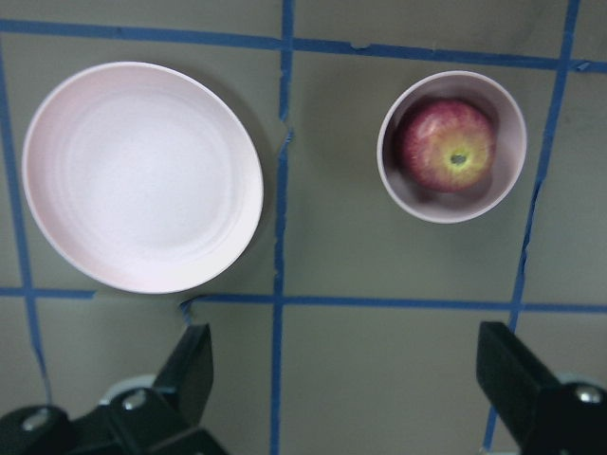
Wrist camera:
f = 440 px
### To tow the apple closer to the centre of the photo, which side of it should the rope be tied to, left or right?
Left.

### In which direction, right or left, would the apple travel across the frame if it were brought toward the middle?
Left.

